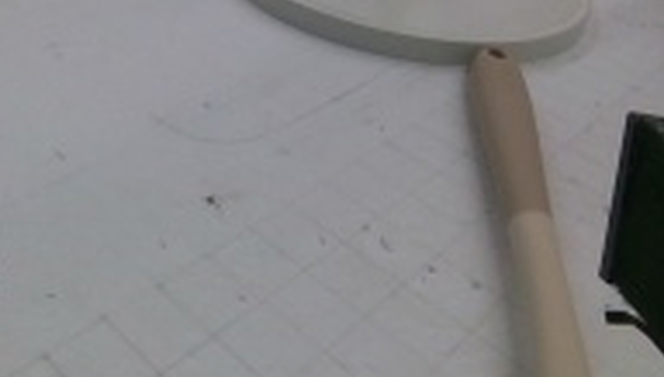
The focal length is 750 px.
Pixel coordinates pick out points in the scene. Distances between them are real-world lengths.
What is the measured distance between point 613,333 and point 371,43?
6.80 inches

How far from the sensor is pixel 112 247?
9.02 inches

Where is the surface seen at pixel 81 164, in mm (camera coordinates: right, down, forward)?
(-88, -8, 256)

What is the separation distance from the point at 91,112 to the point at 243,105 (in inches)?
2.44

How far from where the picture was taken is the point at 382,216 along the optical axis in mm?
268

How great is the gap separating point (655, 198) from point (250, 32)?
0.919 feet

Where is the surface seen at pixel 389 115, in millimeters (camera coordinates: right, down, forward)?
(23, -31, 320)

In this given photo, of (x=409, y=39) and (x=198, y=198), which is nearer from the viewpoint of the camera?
(x=198, y=198)

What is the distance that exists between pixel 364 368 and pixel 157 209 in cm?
8.4

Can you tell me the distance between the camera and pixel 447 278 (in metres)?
0.250

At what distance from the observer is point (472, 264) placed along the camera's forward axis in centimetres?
25.7

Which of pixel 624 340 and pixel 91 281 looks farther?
pixel 624 340

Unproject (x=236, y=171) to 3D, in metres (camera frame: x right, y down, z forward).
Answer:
(-0.035, -0.006, 0.271)

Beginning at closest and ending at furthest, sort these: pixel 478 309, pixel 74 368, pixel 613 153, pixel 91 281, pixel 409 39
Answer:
1. pixel 74 368
2. pixel 91 281
3. pixel 478 309
4. pixel 613 153
5. pixel 409 39

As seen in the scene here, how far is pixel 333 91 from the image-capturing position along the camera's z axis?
0.327m

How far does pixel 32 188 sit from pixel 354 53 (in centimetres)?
17.2

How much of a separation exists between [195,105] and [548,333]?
0.155 meters

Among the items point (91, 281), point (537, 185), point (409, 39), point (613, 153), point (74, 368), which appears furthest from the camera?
point (409, 39)

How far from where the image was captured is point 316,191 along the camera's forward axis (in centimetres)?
27.1

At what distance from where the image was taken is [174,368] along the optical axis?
20.1 centimetres

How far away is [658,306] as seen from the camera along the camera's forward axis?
0.097 metres

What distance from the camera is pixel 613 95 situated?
37.1 cm
